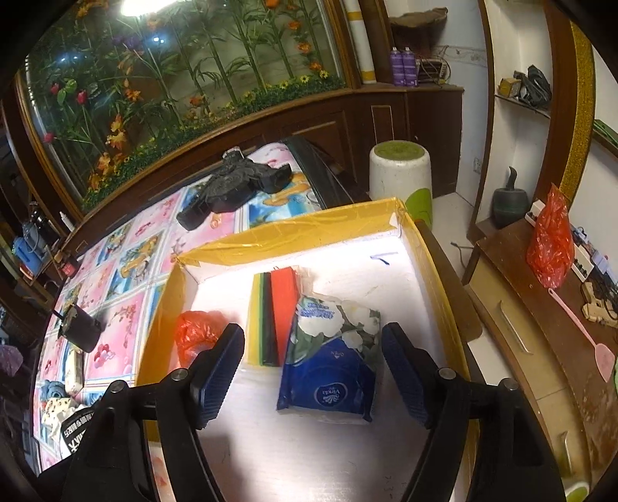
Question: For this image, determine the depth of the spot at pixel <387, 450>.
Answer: ~11 centimetres

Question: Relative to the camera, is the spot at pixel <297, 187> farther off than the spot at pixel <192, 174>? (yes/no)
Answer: No

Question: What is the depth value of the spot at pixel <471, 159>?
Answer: ~106 centimetres

